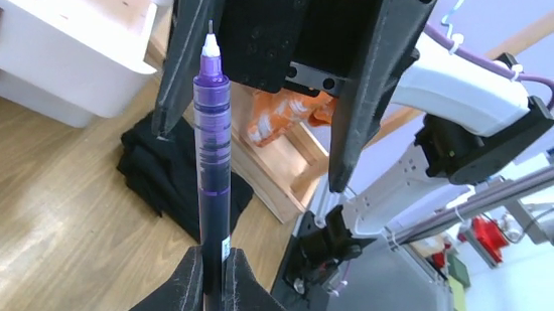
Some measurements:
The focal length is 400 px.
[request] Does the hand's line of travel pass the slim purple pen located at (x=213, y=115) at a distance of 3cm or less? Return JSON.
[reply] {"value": false}
